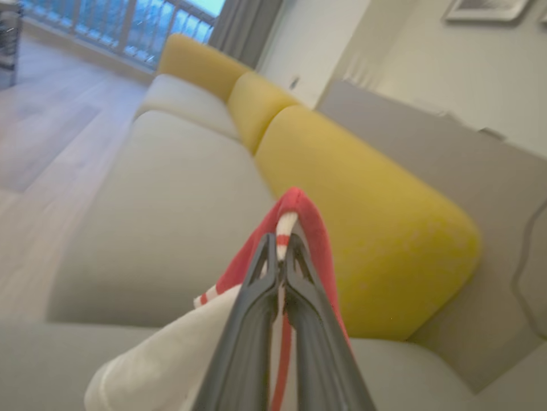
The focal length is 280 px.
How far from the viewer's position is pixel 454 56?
130.6cm

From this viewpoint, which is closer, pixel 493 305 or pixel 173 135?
pixel 493 305

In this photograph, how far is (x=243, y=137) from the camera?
180.7cm

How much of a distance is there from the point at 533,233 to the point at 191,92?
2.164 m

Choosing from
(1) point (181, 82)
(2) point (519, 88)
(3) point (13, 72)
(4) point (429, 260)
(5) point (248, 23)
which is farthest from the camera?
(5) point (248, 23)

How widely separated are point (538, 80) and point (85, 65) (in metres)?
3.497

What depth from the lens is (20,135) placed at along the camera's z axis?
1.302 meters

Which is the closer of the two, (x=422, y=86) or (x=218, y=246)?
(x=218, y=246)

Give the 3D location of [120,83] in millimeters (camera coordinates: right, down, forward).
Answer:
(-1536, -1230, 2845)

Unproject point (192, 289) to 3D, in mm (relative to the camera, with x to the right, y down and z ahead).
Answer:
(-160, 166, 547)

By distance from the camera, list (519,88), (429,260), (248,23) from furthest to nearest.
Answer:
(248,23) → (519,88) → (429,260)

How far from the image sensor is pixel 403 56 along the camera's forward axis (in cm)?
161.1

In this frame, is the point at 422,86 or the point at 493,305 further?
the point at 422,86

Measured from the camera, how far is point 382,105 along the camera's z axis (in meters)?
1.265

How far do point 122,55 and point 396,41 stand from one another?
3.049m

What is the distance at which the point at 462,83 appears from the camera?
1227 mm

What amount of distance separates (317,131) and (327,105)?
66.6 centimetres

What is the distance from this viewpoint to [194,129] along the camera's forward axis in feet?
4.369

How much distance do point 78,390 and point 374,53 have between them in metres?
2.007

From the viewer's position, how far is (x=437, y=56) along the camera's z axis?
54.86 inches

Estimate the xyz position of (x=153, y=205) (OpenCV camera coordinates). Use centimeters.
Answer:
(-28.3, 0.1, 66.5)

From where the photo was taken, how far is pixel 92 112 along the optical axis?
1.908 meters

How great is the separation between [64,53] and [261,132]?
2597 millimetres
